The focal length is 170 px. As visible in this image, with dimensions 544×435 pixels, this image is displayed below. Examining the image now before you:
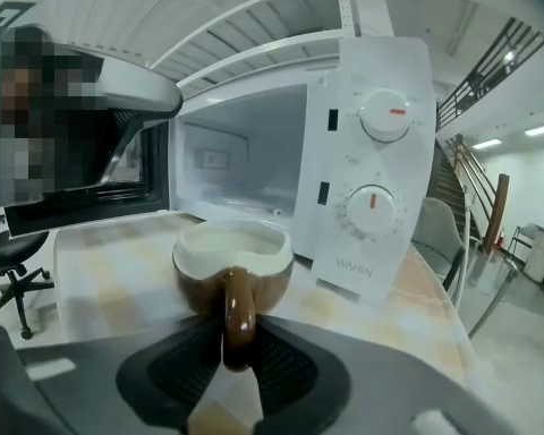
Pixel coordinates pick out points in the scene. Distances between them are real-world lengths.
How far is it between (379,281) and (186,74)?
2.35 m

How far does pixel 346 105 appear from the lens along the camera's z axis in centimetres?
13.8

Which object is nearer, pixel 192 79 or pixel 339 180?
pixel 339 180

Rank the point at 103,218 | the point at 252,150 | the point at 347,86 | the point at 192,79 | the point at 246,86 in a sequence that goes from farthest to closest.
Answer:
the point at 192,79 > the point at 252,150 > the point at 103,218 > the point at 246,86 > the point at 347,86

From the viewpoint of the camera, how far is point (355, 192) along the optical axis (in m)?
0.14

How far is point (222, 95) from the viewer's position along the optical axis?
0.23 metres

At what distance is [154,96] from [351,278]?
22.0 cm

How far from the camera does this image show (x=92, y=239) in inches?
7.17

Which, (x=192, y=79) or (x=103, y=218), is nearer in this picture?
(x=103, y=218)

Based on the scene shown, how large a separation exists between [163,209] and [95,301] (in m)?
0.27

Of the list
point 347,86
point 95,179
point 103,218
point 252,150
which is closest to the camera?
point 95,179

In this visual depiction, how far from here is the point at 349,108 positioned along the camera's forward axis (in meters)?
0.14

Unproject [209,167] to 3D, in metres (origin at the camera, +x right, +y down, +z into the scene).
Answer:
(-0.168, -0.141, 0.440)

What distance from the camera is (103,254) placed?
0.522 feet

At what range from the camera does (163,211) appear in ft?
1.11

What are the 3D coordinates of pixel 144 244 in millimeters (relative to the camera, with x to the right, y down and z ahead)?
(-186, 38, 207)

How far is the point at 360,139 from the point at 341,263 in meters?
0.11

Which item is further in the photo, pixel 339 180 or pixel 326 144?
pixel 326 144

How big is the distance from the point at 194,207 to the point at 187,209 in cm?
2.4

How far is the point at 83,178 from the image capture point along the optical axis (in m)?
0.09

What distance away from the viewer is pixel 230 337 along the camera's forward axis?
0.263 ft

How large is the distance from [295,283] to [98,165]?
8.68 inches

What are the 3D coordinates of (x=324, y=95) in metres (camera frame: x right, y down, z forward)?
(0.061, -0.131, 0.168)
